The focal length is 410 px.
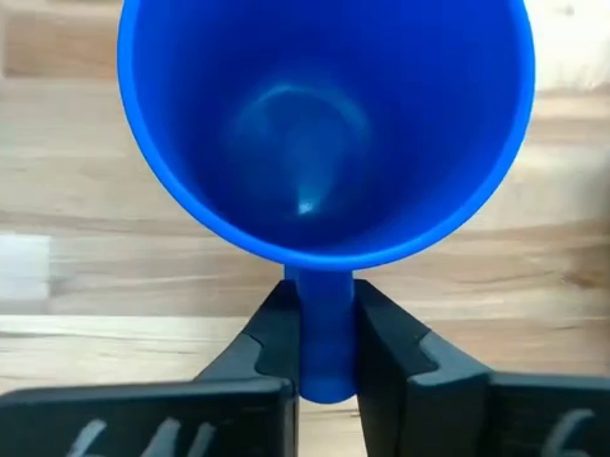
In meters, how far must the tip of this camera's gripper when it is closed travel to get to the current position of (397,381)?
0.044

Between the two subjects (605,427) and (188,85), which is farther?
(188,85)

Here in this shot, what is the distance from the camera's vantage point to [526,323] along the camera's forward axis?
0.243 m

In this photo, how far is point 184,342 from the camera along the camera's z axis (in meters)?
0.227

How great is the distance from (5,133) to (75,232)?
0.226 feet

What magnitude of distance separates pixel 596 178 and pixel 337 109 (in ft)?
0.607

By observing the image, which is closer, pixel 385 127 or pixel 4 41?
pixel 385 127

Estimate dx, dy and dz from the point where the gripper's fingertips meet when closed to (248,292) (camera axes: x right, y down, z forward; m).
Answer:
(-0.038, 0.017, 0.121)

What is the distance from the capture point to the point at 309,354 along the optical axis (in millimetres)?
91

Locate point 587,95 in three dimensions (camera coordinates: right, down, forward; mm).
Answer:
(168, -79, 252)

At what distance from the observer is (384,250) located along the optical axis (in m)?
0.074

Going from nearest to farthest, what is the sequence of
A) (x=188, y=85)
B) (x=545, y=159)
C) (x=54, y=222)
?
(x=188, y=85) → (x=54, y=222) → (x=545, y=159)

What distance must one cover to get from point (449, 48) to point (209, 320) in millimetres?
182

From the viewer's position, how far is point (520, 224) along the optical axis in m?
0.246

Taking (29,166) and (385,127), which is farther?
(29,166)

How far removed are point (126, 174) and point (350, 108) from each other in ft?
0.457

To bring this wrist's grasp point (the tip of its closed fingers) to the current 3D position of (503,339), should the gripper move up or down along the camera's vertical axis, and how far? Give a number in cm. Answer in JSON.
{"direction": "down", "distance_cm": 4.5}

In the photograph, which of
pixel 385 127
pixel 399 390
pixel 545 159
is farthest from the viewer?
pixel 545 159

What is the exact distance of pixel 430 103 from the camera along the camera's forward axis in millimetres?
113

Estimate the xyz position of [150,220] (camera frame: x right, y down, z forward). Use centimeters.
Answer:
(-8.7, -0.5, 22.8)

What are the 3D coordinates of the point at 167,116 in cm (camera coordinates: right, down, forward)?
(-3.1, -2.5, 9.2)

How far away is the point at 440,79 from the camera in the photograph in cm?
10.7

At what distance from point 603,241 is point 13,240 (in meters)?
0.339

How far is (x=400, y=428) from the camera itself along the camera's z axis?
0.066 meters

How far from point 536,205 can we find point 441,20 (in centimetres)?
18.3

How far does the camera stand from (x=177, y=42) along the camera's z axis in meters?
0.096

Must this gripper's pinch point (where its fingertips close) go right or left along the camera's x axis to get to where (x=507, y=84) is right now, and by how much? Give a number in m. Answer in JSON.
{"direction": "right", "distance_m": 0.033}
